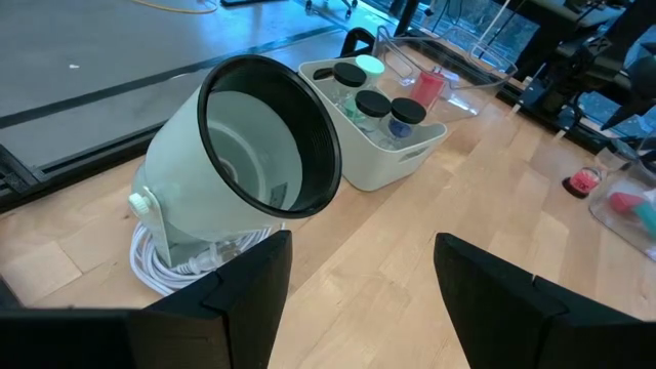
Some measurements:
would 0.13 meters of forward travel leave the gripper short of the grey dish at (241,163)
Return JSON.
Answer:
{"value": true}
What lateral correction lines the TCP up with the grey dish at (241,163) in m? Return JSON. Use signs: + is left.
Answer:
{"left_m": 0.091}
